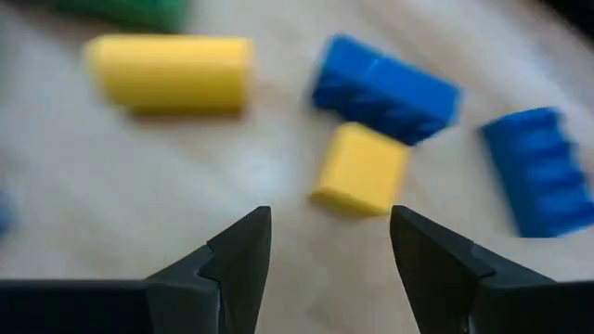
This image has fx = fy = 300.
> Would a gripper entering from the right border of the photo reach the blue block at x=541, y=175 sooner than one entering from the left border?
yes
> If the wrist camera were rolled a half turn about its viewing axis before the shot, which side of the yellow cylinder at x=163, y=73 would the small yellow block at x=359, y=185 appear on, left or right?
left
> In standard pixel coordinates, does the small yellow block at x=359, y=185 have a larger x-coordinate than the yellow cylinder at x=163, y=73?
yes
> Suppose I mirror this picture across its vertical axis. Would the blue block at x=541, y=175 then appear on the right or left?
left
